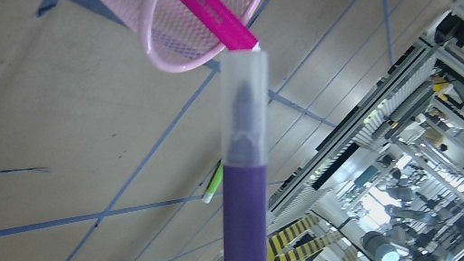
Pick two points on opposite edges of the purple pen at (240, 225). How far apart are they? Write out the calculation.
Actual size ≈ 1.4 cm
Endpoints: (223, 225), (265, 225)
Size in the image = 265 − 223 = 42 px
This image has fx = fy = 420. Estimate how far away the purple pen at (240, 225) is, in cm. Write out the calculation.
Depth = focal length × actual size / size in the image = 420 × 1.4 / 42 = 14.0 cm
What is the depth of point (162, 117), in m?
0.48
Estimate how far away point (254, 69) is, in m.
0.13
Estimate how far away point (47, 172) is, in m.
0.40
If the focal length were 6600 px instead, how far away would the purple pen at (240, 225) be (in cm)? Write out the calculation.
Depth = focal length × actual size / size in the image = 6600 × 1.4 / 42 = 220.0 cm
